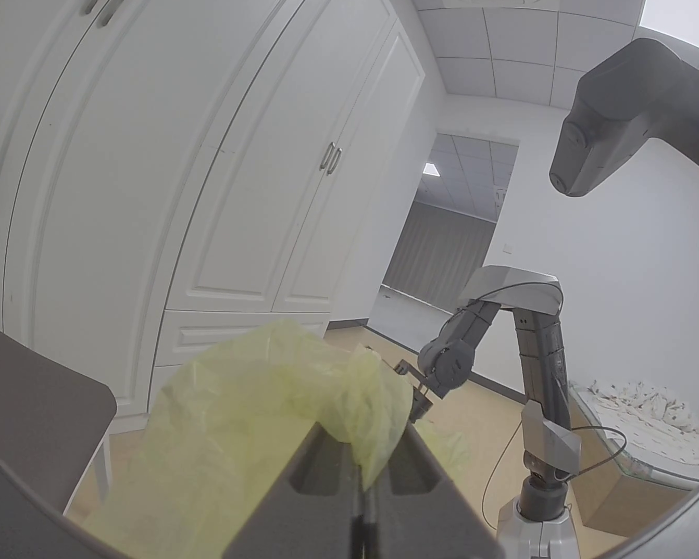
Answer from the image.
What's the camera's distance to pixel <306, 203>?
91.6 cm
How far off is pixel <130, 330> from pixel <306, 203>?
66.3 cm
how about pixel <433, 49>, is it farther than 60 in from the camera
yep
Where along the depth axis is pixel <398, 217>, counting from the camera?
285.6 cm
